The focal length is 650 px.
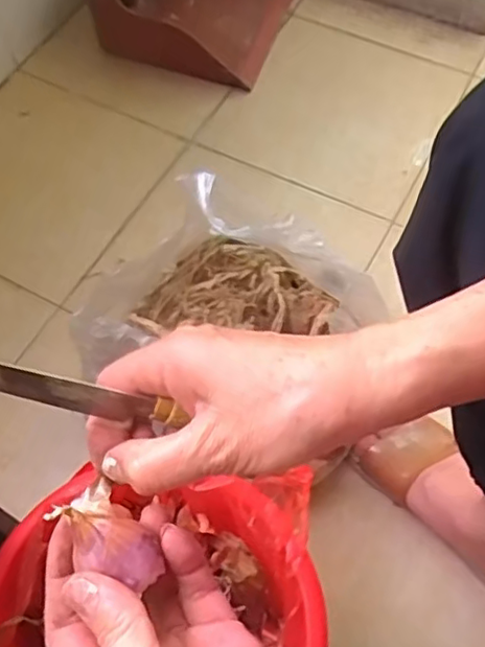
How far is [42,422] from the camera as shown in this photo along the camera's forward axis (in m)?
0.703

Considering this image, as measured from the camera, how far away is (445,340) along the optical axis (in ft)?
0.777

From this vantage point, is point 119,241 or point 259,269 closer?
point 259,269

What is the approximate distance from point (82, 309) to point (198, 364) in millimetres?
338

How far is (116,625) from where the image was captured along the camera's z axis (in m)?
0.225

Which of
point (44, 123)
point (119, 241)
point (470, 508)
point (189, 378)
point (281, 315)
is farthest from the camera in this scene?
point (44, 123)

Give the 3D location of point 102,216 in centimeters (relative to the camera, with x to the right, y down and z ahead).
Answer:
(-18.1, -13.8, 84.7)

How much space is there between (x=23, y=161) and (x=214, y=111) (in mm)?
273

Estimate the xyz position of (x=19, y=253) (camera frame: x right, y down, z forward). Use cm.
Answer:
(-28.2, -8.8, 82.3)

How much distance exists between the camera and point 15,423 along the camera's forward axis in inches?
27.65

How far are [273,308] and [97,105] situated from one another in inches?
19.39

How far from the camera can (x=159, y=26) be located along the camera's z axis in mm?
918

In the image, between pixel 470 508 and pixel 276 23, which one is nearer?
pixel 470 508

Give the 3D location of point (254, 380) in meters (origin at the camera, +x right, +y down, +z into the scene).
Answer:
(0.004, 0.021, 0.240)

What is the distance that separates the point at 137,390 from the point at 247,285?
0.423 m

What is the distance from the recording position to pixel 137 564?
0.245 m

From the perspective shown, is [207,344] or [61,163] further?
[61,163]

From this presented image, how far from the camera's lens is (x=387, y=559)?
24.85 inches

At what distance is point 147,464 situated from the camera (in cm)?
24.3

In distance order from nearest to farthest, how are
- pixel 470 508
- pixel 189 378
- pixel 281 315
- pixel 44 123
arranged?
pixel 189 378 → pixel 470 508 → pixel 281 315 → pixel 44 123

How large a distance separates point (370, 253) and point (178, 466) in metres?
0.646

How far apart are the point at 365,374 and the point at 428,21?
977 millimetres

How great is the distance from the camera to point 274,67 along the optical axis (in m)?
0.989
